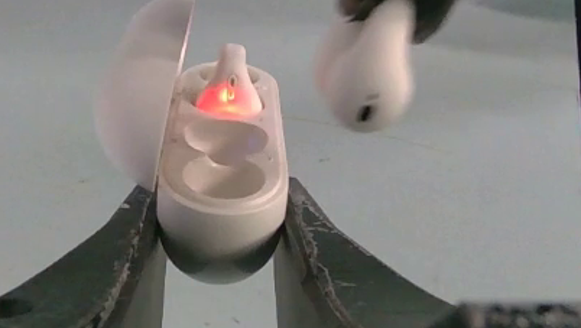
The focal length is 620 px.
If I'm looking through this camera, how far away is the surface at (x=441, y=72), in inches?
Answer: I'd estimate 19.4 in.
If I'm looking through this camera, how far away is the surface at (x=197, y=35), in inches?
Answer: I'd estimate 19.2 in.
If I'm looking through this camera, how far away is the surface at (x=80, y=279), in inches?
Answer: I'd estimate 3.4 in.
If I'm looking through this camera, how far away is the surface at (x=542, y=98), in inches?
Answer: I'd estimate 19.4 in.
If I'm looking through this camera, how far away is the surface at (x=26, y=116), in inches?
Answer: I'd estimate 17.3 in.
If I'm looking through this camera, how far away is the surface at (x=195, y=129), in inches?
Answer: I'd estimate 4.7 in.
